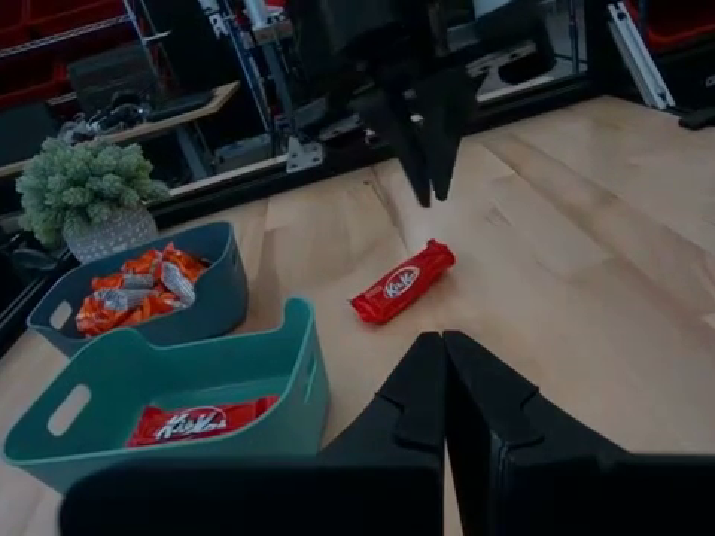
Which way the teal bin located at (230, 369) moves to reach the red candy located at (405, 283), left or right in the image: right.
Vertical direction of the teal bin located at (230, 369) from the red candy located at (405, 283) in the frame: down
